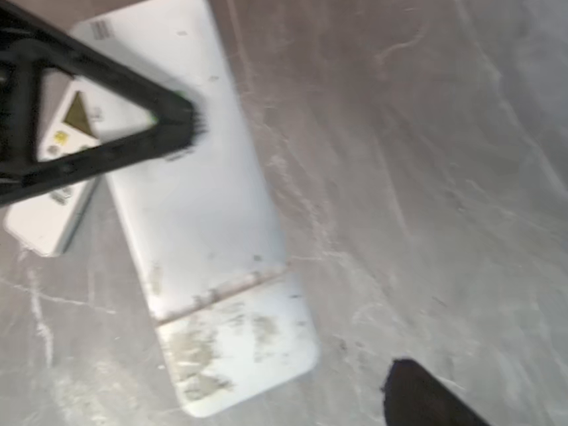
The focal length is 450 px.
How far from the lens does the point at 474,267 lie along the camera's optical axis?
280mm

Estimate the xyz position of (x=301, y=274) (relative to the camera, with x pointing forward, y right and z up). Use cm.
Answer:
(29.1, 0.7, -3.3)

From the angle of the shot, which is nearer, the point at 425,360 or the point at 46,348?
the point at 425,360

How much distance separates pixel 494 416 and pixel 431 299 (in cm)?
5.4

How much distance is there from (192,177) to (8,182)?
0.064 meters

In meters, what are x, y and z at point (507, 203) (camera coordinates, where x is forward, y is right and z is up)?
(0.282, 0.114, 0.009)

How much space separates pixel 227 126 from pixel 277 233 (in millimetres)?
42

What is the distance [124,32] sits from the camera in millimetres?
147

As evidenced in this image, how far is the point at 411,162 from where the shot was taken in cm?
29.1

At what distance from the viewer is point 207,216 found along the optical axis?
0.165 meters

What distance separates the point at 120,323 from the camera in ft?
0.997

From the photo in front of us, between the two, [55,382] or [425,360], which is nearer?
[425,360]

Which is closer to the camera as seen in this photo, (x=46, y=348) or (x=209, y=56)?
(x=209, y=56)

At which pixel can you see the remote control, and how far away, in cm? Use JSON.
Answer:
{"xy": [199, 183], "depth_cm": 16.3}

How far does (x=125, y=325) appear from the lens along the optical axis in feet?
0.994

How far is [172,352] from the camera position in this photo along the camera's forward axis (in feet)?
0.535

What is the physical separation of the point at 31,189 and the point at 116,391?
207 millimetres

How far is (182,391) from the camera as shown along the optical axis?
16.6 cm

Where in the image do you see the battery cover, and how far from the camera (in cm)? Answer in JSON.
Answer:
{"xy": [232, 348], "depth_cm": 17.0}
